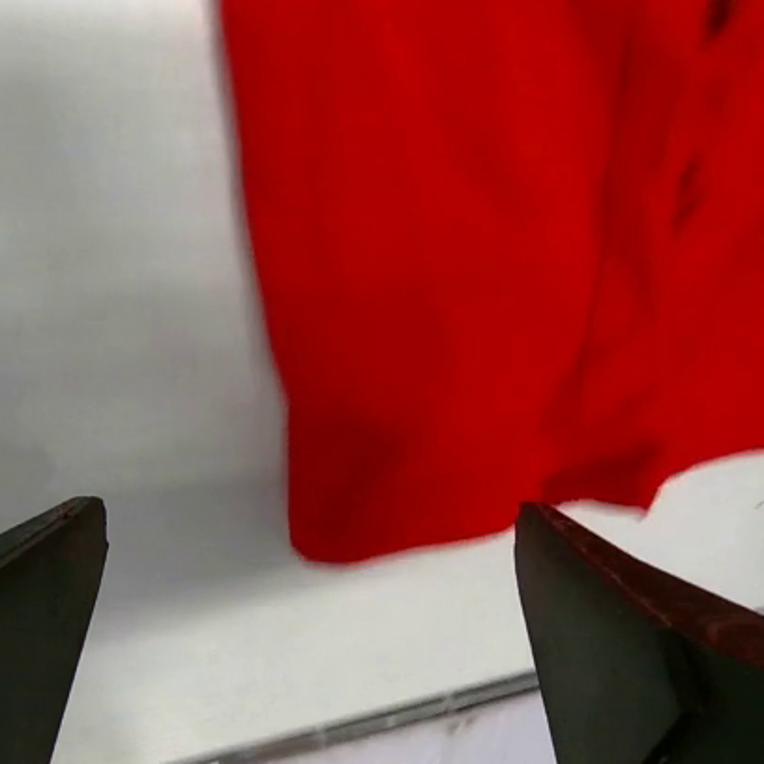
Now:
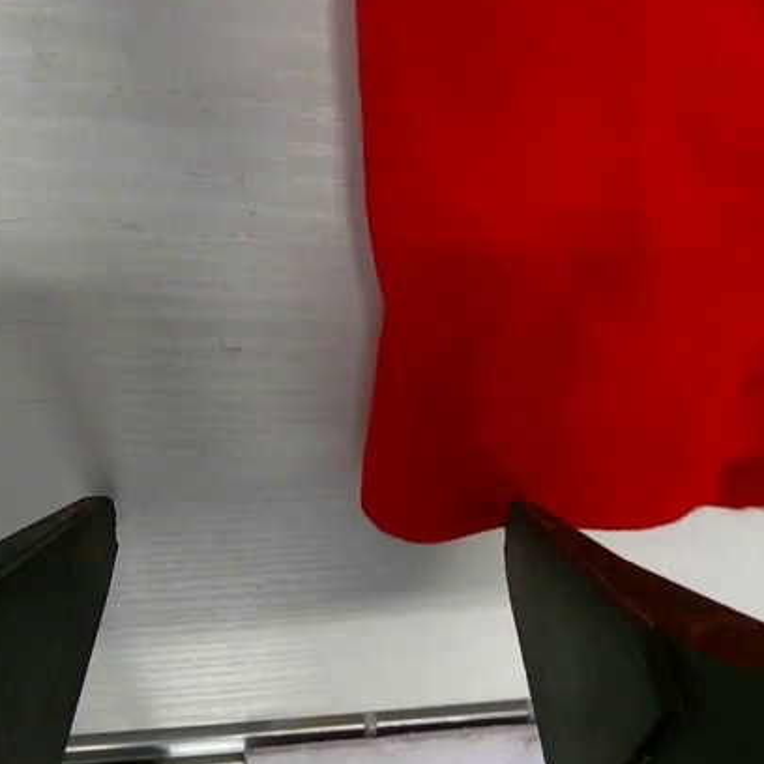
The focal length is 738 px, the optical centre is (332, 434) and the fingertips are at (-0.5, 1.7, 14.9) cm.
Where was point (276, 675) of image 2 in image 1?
[239, 702]
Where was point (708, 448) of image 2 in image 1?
[529, 460]
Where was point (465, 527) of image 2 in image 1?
[373, 547]
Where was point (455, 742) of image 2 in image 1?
[392, 740]
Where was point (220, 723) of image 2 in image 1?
[195, 754]
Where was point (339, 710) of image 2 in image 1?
[294, 727]
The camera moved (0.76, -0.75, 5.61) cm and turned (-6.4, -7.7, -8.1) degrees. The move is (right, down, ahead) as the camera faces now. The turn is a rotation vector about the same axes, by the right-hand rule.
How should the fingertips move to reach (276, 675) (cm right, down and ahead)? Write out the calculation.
In image 1: (239, 702)
Lens distortion: small
Without the rotation = (239, 702) rotated by (6.4, 7.7, 8.1) degrees = (310, 602)
Parallax in y = 602 - 675 = -73 px
Pixels from centre = 602 - 434 = 168 px
Depth = (focal length * move down - pixels from centre * move ahead) / parallax = (738 * (-0.75) - 168 * 5.61) / (-73) = (-553.5 - 942.48) / (-73) = -1495.98 / (-73) = 20.5 cm
Right of the camera = (x - centre x) * depth / focal length = (276 - 332) * 20.5 / 738 = -1.6 cm
Down from the camera = (y - centre y) * depth / focal length = (675 - 434) * 20.5 / 738 = 6.7 cm
From the fingertips = (right, down, depth) - fingertips = (-1.6, 6.7, 20.5) - (-0.5, 1.7, 14.9) = (-1.1, 5.0, 5.6) cm
Between the fingers? no
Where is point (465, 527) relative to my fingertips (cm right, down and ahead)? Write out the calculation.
In image 1: (373, 547)
Lens distortion: small
Without the rotation = (373, 547) rotated by (6.4, 7.7, 8.1) degrees = (462, 477)
Parallax in y = 477 - 527 = -50 px
Pixels from centre = 477 - 434 = 43 px
Depth = (focal length * move down - pixels from centre * move ahead) / parallax = (738 * (-0.75) - 43 * 5.61) / (-50) = (-553.5 - 241.23) / (-50) = -794.73 / (-50) = 15.9 cm
Right of the camera = (x - centre x) * depth / focal length = (465 - 332) * 15.9 / 738 = 2.9 cm
Down from the camera = (y - centre y) * depth / focal length = (527 - 434) * 15.9 / 738 = 2.0 cm
From the fingertips = (right, down, depth) - fingertips = (2.9, 2.0, 15.9) - (-0.5, 1.7, 14.9) = (3.4, 0.3, 1.0) cm
Between the fingers? maybe
